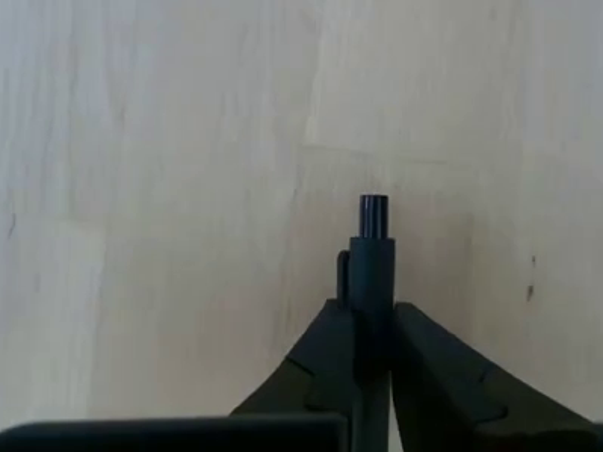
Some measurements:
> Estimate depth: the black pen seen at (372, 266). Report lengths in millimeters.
The black pen seen at (372, 266) sits about 104 millimeters away.
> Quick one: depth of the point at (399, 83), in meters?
0.119 meters.
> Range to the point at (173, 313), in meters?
About 0.124 meters from the camera.
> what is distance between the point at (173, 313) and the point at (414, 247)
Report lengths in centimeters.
Close to 6.3 centimeters.
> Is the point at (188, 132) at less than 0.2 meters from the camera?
yes
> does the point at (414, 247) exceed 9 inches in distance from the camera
no
